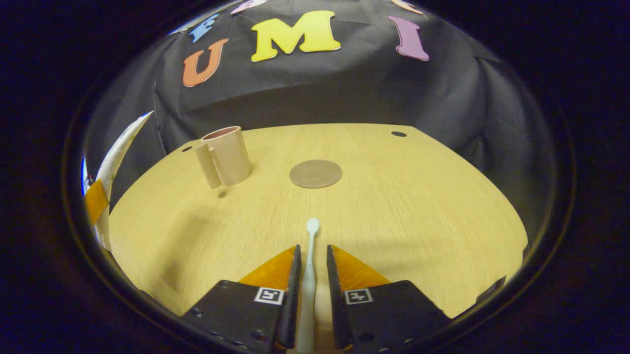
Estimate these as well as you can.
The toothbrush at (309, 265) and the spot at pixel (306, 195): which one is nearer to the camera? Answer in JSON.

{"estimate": "toothbrush at (309, 265)"}

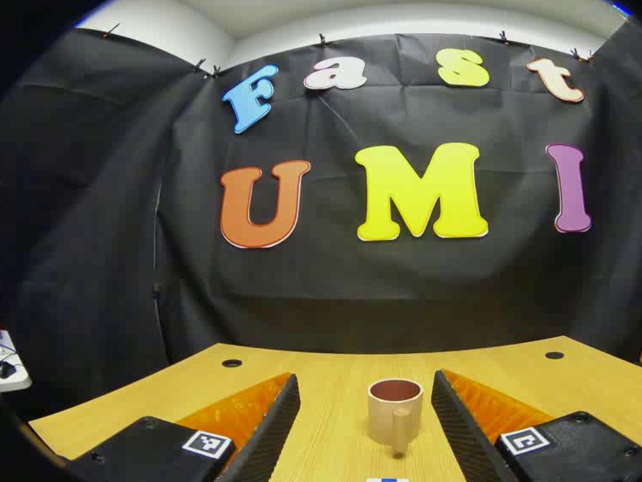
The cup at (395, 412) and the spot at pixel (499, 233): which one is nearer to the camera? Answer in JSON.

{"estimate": "cup at (395, 412)"}

